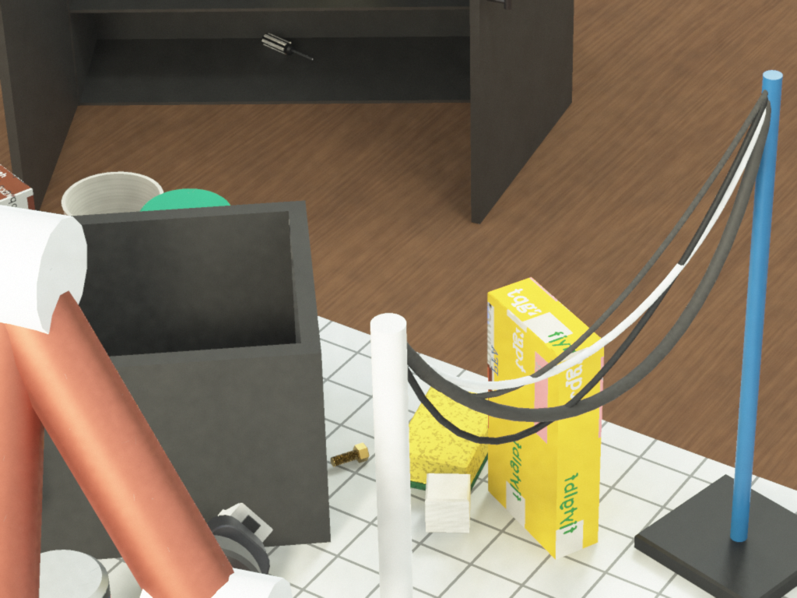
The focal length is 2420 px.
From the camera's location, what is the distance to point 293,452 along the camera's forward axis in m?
1.721

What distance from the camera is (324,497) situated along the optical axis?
1746 mm

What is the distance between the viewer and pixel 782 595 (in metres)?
1.706

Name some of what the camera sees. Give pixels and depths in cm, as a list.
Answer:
- bolt [349, 456]: 184.0 cm

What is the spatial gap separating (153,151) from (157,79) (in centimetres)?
21.6

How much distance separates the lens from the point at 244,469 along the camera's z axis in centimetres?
172.5

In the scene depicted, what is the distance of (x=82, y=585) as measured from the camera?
155.1 centimetres

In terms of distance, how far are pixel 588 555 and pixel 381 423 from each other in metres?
0.410

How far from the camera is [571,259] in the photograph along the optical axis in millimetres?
3397

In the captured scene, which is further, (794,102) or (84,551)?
(794,102)

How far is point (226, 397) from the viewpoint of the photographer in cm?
168.9

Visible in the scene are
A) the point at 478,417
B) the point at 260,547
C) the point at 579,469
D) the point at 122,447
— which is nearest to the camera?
the point at 122,447

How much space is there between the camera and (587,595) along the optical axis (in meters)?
1.716

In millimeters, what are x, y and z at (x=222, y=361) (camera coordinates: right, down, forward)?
(-121, 43, 1671)

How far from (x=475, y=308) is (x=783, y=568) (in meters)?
1.609

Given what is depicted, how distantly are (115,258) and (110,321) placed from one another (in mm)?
58

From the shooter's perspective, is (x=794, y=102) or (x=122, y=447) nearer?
(x=122, y=447)

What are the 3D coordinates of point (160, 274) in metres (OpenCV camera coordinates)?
(-0.181, -0.019, 1.849)
